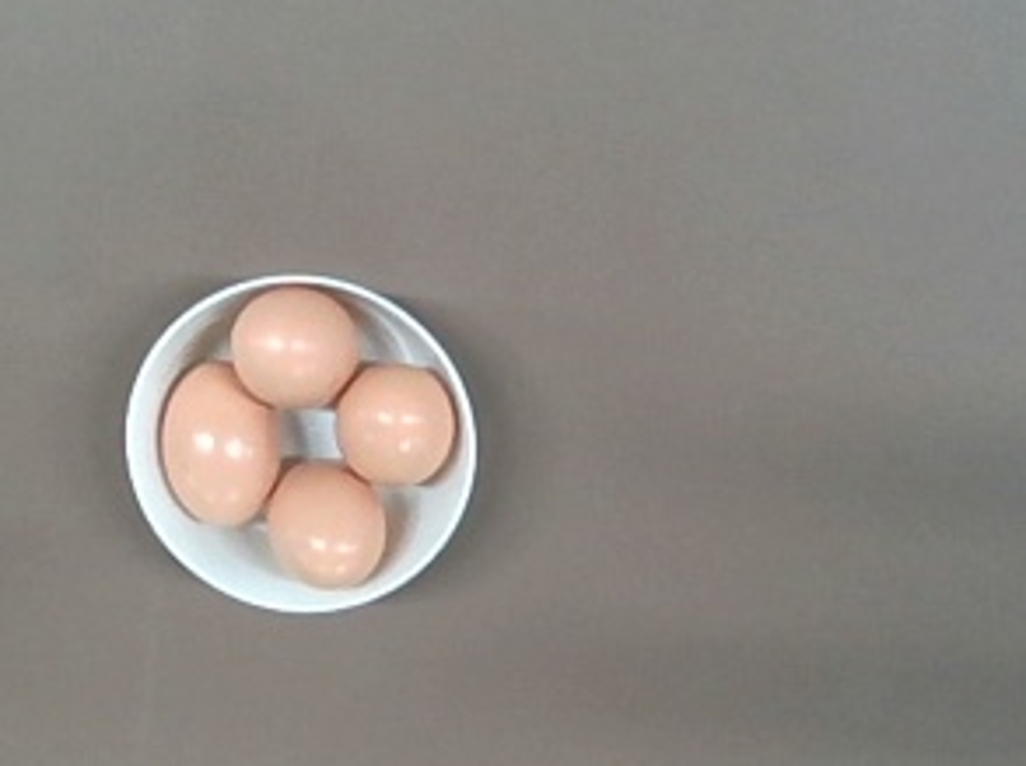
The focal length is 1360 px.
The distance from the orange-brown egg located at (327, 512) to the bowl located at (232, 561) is 1.8 inches.
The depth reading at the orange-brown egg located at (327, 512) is 18.4 inches.
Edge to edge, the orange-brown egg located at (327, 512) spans 1.6 inches.
